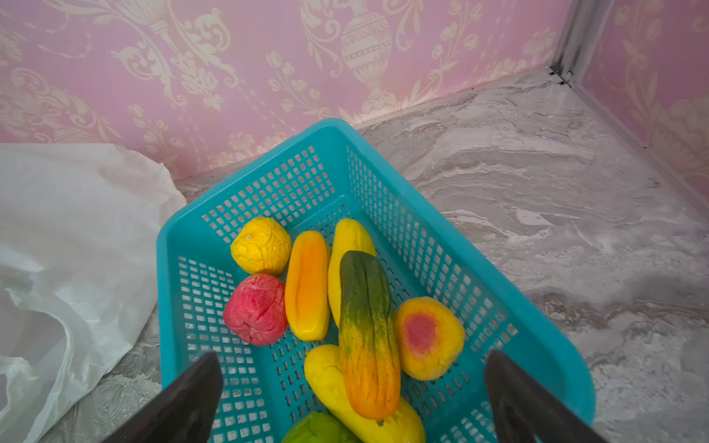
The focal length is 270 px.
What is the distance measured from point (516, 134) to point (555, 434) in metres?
0.426

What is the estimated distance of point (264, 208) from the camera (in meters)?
0.394

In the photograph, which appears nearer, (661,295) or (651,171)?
(661,295)

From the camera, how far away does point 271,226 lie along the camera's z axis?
35.1cm

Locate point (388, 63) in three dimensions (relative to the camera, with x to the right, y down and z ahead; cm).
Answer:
(5.7, -25.6, 45.9)

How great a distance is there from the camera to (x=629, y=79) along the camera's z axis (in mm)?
395

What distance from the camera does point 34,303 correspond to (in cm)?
28.9

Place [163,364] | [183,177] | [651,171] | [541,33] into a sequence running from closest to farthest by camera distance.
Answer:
[163,364], [651,171], [541,33], [183,177]

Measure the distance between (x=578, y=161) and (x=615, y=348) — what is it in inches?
8.66

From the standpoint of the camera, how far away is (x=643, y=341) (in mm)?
243

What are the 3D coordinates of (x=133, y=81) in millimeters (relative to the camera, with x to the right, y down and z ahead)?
(-375, -220, 437)

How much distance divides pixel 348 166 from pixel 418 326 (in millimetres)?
215

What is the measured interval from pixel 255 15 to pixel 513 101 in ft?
1.393

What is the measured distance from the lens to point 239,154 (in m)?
0.570

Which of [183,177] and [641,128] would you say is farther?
[183,177]

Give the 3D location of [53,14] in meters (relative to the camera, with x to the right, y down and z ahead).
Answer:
(-0.424, -0.272, 0.359)

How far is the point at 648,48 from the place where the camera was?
14.15 inches

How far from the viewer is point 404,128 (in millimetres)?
470

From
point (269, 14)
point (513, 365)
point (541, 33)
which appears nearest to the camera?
point (513, 365)

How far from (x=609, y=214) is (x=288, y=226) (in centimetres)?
40.9

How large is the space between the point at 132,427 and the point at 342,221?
0.284 metres

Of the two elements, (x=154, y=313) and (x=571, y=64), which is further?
(x=571, y=64)

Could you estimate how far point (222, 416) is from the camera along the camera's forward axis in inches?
9.55
